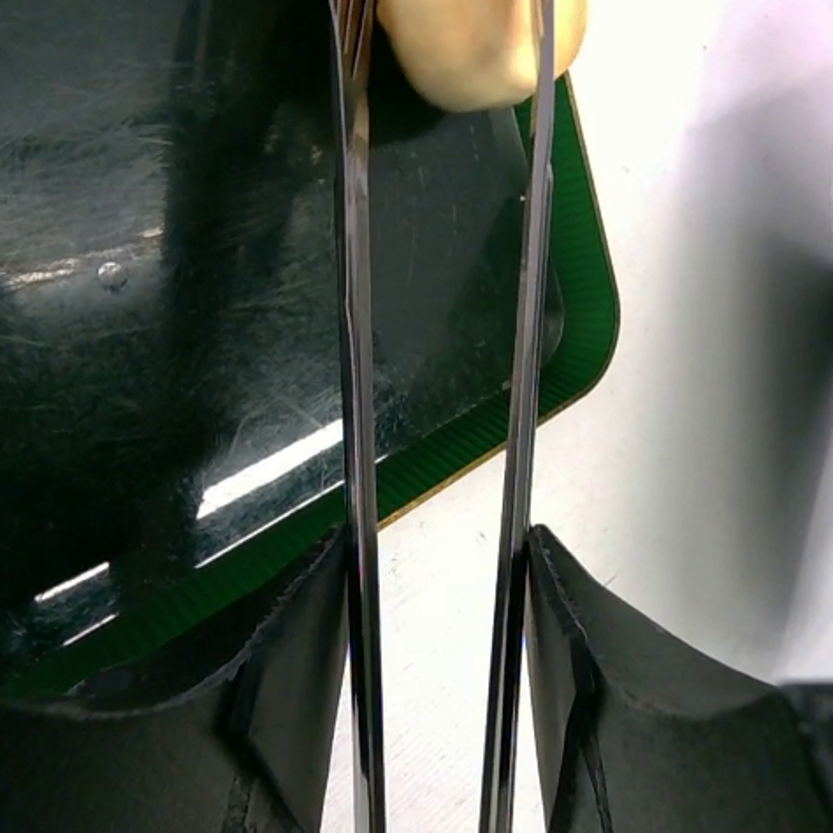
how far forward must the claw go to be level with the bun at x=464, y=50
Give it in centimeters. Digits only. 10.0
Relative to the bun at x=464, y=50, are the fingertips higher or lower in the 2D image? lower
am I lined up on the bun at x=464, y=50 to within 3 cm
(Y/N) N
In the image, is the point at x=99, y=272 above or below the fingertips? above
